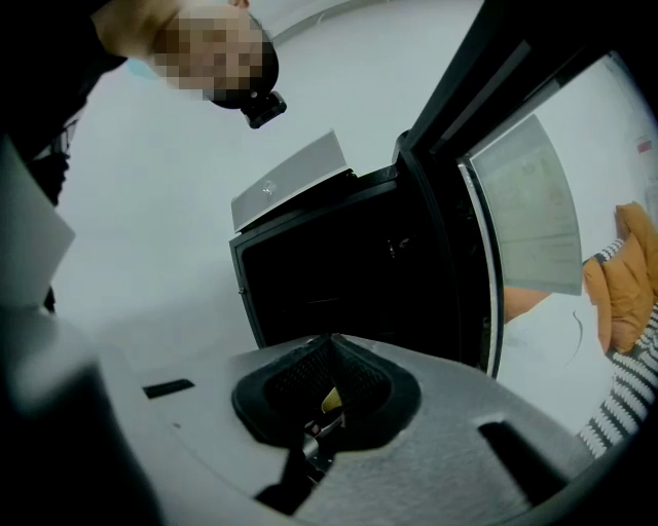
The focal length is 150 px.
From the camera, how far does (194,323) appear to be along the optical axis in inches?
16.39

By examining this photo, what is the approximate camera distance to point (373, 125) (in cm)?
47.9

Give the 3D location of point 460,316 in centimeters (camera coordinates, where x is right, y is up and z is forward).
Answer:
(11.4, -5.0, 10.8)

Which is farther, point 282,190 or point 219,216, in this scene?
point 219,216

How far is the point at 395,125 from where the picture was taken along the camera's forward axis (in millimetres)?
450

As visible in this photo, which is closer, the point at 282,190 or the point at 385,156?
the point at 282,190

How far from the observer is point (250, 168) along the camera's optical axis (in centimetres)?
66.2

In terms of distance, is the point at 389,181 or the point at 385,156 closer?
the point at 389,181

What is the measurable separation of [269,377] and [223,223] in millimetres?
750

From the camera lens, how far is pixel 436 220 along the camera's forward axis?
0.116 m

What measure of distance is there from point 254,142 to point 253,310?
861 mm

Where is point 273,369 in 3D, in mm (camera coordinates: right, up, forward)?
(-27, -52, 63)

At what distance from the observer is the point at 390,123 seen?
17.95 inches

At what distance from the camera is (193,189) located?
49.6 cm

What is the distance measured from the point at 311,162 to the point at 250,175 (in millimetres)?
671

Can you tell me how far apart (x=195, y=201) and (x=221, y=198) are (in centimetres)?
13.4

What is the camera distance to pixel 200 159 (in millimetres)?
530
